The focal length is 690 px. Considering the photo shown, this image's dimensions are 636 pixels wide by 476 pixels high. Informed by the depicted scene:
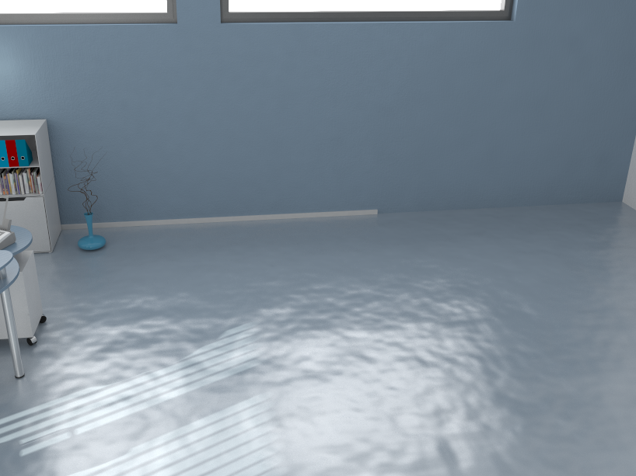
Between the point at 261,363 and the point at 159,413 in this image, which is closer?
the point at 159,413

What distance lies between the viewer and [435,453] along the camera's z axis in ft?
13.4

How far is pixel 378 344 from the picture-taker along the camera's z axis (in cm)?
513

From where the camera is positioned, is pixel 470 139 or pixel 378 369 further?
pixel 470 139

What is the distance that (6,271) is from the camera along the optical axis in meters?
4.43

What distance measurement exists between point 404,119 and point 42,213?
3646 mm

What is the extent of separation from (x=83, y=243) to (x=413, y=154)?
3.43 meters

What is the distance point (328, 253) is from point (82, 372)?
8.55 ft

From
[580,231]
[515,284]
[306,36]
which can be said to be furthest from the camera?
[580,231]

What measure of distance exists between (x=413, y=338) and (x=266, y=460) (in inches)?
65.8

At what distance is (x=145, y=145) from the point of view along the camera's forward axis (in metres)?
6.71

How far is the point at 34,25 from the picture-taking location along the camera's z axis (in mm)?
6105

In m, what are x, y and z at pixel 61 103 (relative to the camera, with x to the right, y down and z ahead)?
(-2.42, -1.27, 6.40)

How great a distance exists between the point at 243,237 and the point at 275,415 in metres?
2.75

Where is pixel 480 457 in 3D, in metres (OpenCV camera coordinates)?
(0.95, 1.28, 4.07)

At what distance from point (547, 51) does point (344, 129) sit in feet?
7.26

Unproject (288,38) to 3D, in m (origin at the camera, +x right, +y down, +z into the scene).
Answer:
(-0.29, -1.91, 6.53)

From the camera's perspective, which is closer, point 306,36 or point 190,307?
point 190,307

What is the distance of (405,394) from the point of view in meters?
4.59

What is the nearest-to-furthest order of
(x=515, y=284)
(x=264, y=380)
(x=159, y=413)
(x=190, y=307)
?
(x=159, y=413), (x=264, y=380), (x=190, y=307), (x=515, y=284)

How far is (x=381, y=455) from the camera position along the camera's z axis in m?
4.07

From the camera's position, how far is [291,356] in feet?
16.3

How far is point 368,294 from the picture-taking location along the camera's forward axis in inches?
229
